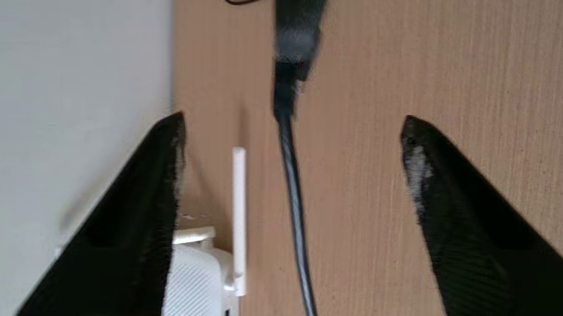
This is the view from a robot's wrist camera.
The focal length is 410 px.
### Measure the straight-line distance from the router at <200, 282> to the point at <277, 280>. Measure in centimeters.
9.3

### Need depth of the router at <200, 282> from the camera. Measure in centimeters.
47.4

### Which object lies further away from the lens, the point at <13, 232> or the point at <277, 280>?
point at <277, 280>

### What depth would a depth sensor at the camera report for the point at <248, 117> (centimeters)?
45.2

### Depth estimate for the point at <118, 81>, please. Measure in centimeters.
45.4

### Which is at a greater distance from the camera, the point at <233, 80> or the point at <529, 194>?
point at <233, 80>

